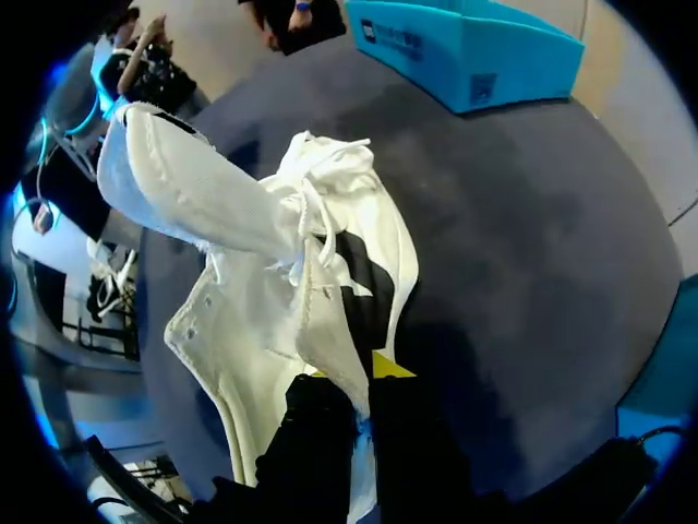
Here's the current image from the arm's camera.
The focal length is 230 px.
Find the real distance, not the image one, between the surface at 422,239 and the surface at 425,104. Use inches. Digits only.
8.2
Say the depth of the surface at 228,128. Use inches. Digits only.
13.9
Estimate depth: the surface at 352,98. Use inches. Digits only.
11.0
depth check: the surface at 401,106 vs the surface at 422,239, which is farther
surface at 401,106
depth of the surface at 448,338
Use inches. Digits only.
6.7
